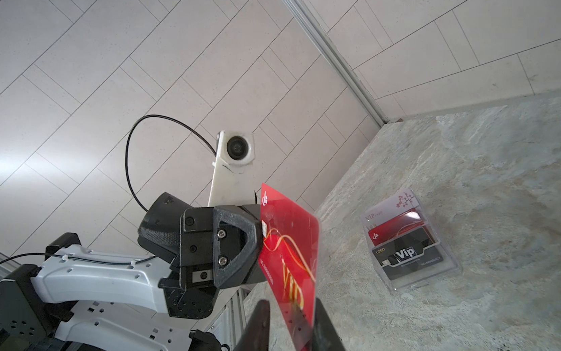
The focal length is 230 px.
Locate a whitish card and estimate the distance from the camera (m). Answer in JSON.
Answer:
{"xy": [391, 205], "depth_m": 0.396}

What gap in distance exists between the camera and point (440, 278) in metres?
0.317

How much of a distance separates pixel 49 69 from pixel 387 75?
35.92 inches

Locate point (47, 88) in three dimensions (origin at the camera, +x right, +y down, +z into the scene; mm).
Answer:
(-608, -213, 614)

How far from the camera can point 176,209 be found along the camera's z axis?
0.277m

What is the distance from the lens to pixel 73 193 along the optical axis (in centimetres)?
64.3

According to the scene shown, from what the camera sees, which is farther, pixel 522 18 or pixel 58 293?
pixel 522 18

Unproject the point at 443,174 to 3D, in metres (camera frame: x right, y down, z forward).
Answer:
(0.320, -0.001, 0.438)

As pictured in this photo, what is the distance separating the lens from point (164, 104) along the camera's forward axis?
2.218 feet

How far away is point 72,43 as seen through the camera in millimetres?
619

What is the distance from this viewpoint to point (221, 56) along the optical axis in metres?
0.698

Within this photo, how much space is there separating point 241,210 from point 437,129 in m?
0.554

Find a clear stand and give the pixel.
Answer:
[410, 240]

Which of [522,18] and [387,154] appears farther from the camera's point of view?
[387,154]

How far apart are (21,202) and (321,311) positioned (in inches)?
34.87

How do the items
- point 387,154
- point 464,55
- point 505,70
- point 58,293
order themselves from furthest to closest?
1. point 387,154
2. point 464,55
3. point 505,70
4. point 58,293

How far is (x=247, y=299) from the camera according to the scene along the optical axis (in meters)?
0.677

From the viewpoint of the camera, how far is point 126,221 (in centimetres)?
67.7
